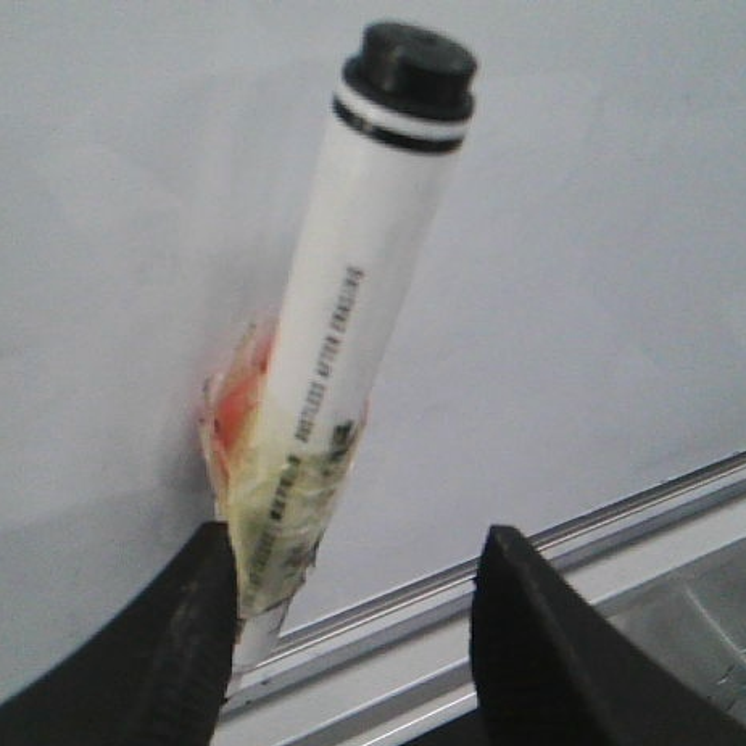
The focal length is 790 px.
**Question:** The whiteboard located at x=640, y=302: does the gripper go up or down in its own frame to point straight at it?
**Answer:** up

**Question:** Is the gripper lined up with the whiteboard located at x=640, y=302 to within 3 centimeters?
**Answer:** no

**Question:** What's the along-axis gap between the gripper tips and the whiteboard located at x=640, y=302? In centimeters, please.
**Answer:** approx. 6.9 centimeters

